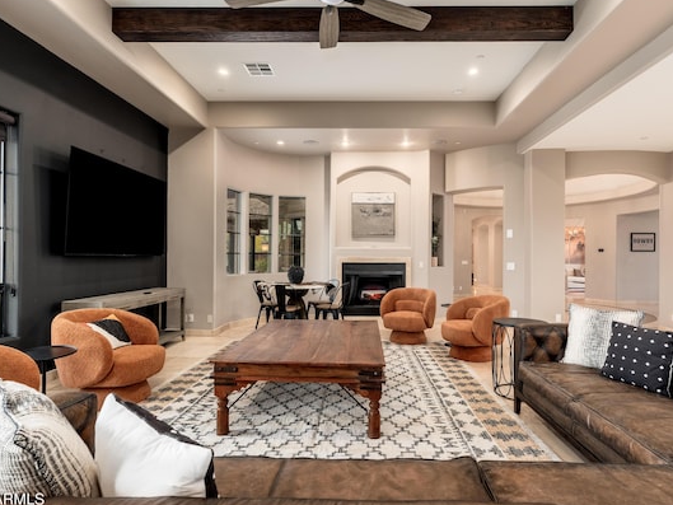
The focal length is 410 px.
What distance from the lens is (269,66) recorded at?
482 centimetres

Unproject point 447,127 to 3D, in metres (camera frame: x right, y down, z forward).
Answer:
(1.60, -1.79, 5.79)

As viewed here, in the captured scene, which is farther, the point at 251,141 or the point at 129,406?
the point at 251,141

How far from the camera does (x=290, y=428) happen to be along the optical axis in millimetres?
2901

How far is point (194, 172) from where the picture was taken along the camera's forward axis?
6161 mm

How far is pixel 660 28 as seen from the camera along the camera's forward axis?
3032 millimetres

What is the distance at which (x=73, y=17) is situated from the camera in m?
3.34

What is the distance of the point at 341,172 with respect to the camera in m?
7.32

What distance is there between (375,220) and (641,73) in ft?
15.1

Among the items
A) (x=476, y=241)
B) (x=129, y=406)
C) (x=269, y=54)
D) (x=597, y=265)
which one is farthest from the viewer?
(x=476, y=241)

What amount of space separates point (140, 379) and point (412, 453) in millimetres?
2237

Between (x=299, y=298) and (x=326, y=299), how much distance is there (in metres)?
1.58

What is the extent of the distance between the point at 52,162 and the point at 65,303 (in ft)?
4.48

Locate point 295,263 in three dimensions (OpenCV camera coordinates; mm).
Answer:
(-768, 218, 7923)

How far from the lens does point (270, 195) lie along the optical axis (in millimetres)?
7655

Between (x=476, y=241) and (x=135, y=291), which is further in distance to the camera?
(x=476, y=241)

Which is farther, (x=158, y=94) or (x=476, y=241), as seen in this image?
(x=476, y=241)

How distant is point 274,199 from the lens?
7.71 m

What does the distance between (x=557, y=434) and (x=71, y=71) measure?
530cm

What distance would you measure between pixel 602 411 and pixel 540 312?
4293mm

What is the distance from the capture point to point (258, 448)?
103 inches

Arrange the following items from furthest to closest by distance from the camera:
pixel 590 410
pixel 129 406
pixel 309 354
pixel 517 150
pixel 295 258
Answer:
pixel 295 258, pixel 517 150, pixel 309 354, pixel 590 410, pixel 129 406

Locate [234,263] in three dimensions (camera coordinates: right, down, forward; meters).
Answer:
(-1.72, 0.19, 7.09)
